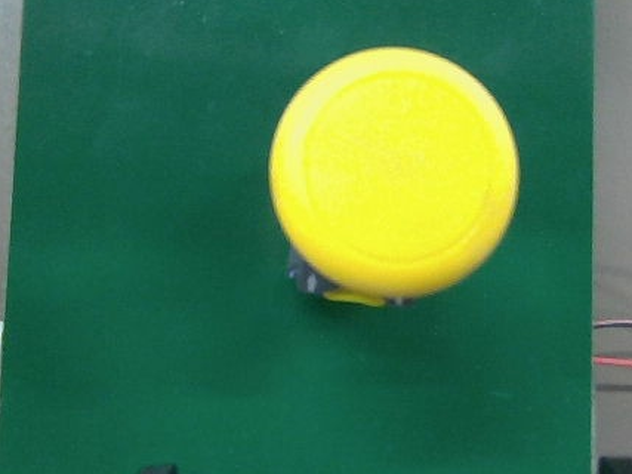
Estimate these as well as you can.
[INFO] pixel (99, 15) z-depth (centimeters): 17.1
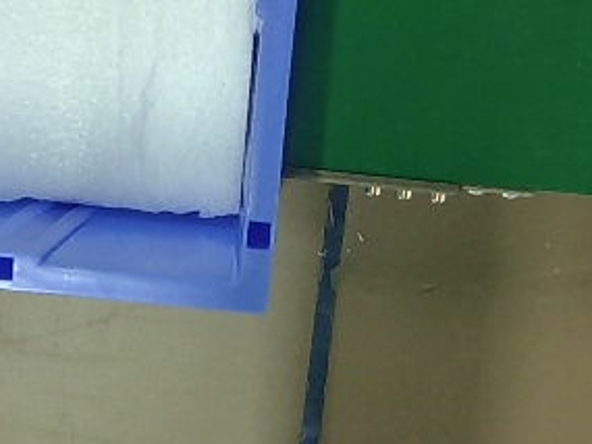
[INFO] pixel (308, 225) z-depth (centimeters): 50.6
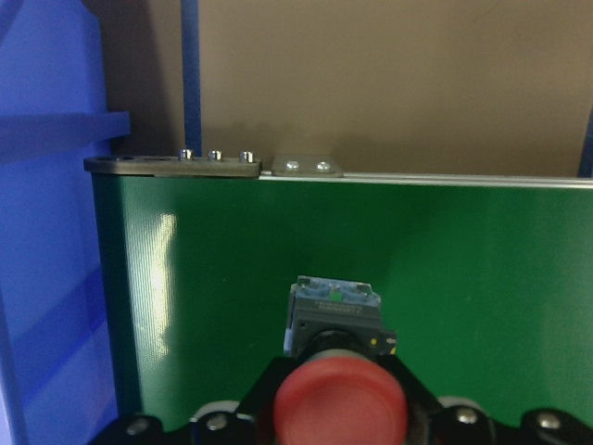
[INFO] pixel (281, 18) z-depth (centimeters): 25.5
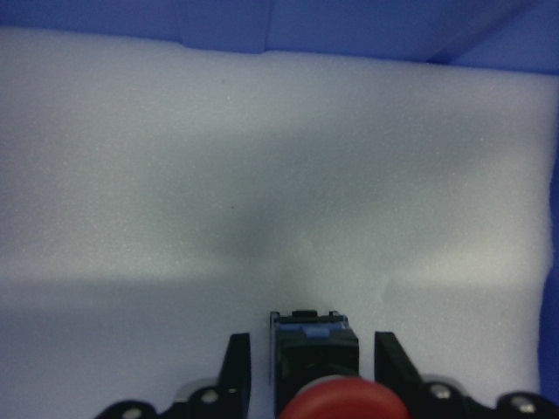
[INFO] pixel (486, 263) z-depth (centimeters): 19.3
